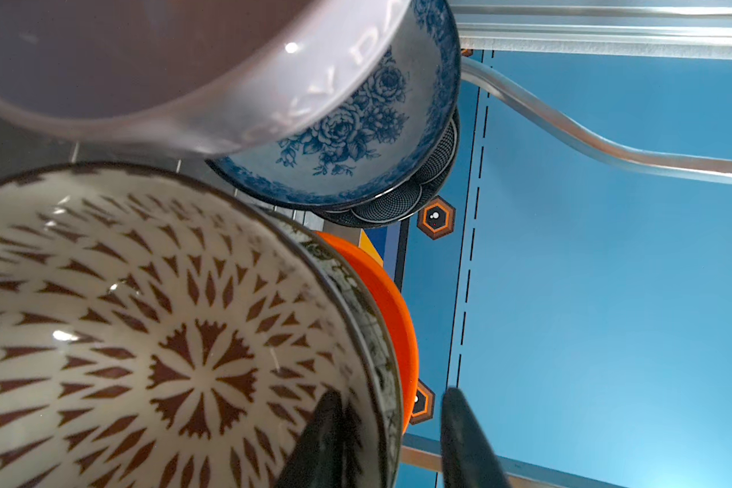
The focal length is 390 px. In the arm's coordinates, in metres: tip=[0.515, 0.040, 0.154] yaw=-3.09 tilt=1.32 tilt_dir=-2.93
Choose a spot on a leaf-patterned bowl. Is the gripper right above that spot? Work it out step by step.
Leaf-patterned bowl: at (133, 338)
Spot straight below the gripper: (122, 347)
Offset right in the image ~ 0.003 m
Offset up in the image ~ 0.001 m
Image right, in the arm's axes = (cos(yaw), sin(yaw)) = (cos(-3.09), sin(-3.09)) = (-0.999, -0.052)
Image up, in the arm's axes = (-sin(yaw), cos(yaw)) = (0.052, -0.999)
Move = offset right * image right + offset up * image up = 0.003 * (-0.999, -0.052) + 0.001 * (0.052, -0.999) = (-0.003, -0.001) m
Target = tip + move = (0.515, 0.040) + (-0.003, -0.001) = (0.512, 0.039) m
Length of the move = sqrt((-0.003)**2 + (-0.001)**2) = 0.003 m
Lined up (within 0.02 m)? 0.003 < 0.02, so yes
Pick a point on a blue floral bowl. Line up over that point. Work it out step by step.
Blue floral bowl: at (366, 148)
Spot straight below the gripper: (122, 347)
Offset right in the image ~ 0.110 m
Offset up in the image ~ 0.037 m
Image right, in the arm's axes = (cos(yaw), sin(yaw)) = (cos(-3.09), sin(-3.09)) = (-0.999, -0.052)
Image up, in the arm's axes = (-sin(yaw), cos(yaw)) = (0.052, -0.999)
Move = offset right * image right + offset up * image up = 0.110 * (-0.999, -0.052) + 0.037 * (0.052, -0.999) = (-0.108, -0.043) m
Target = tip + move = (0.515, 0.040) + (-0.108, -0.043) = (0.407, -0.003) m
Length of the move = sqrt((-0.108)**2 + (-0.043)**2) = 0.116 m
Already lined up (within 0.02 m)? 0.116 >= 0.02, so no
